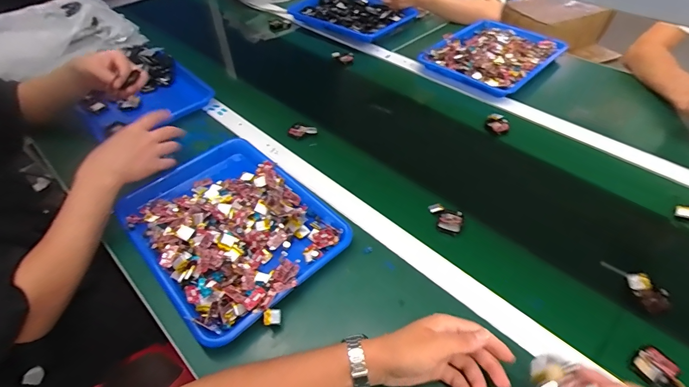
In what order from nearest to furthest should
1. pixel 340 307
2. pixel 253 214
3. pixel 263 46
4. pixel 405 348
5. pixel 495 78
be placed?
pixel 405 348
pixel 340 307
pixel 253 214
pixel 495 78
pixel 263 46

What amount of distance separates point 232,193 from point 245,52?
983 millimetres

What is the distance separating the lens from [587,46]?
6.870 feet

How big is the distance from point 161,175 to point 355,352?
44.4 centimetres

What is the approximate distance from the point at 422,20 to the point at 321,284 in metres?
0.871

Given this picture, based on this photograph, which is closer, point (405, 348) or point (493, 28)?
point (405, 348)

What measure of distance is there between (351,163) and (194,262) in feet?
1.224

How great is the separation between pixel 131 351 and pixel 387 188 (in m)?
0.621

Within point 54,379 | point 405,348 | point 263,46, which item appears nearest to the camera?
point 405,348

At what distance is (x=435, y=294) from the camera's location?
489mm

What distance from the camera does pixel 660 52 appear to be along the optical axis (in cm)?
76.3

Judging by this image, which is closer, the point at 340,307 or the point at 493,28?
the point at 340,307

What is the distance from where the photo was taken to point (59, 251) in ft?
1.633

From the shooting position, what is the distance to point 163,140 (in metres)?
0.606

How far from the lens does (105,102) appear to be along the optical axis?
31.42 inches

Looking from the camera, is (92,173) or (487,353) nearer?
(487,353)

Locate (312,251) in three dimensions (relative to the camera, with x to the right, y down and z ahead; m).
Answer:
(-0.046, 0.083, 0.525)

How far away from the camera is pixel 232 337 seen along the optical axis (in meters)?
0.439

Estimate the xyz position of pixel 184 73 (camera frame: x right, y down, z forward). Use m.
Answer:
(-0.381, -0.287, 0.872)

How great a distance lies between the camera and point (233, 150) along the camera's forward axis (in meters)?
0.685

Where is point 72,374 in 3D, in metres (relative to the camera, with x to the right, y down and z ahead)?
(-0.492, 0.328, 0.661)

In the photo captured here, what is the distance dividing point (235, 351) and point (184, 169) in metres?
0.333

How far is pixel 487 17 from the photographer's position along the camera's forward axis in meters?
1.008
